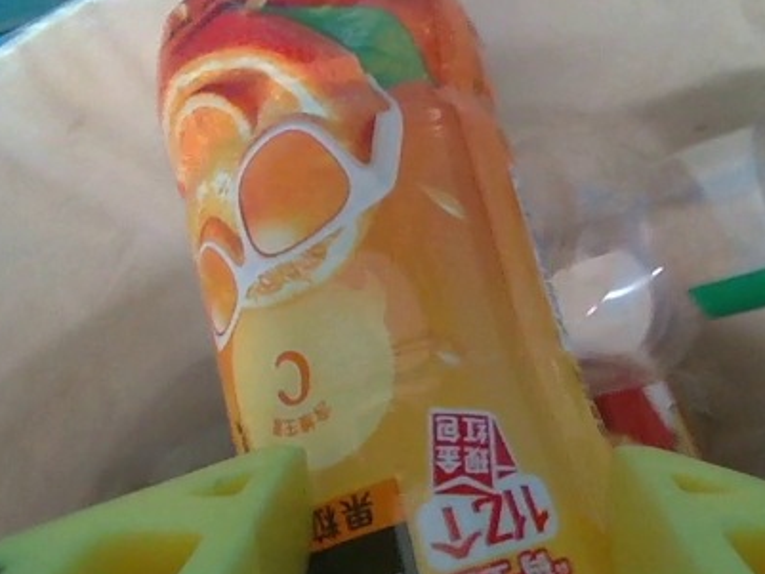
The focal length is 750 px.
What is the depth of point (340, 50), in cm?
12.1
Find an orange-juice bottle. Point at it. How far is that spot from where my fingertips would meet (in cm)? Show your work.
Where the fingertips would meet: pixel (458, 483), depth ≈ 9.3 cm
Orange-juice bottle: pixel (382, 323), depth ≈ 9.9 cm
Ahead = object depth − fingertip depth = 9.9 − 9.3 = 0.6 cm
Right of the fingertips ≈ -1.0 cm
Down from the fingertips ≈ -1.9 cm
Distance = √(ahead² + right² + down²) = √(0.6² + (-1.0)² + (-1.9)²) = 2.2 cm
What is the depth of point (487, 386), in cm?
9.5
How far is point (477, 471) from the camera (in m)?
0.089
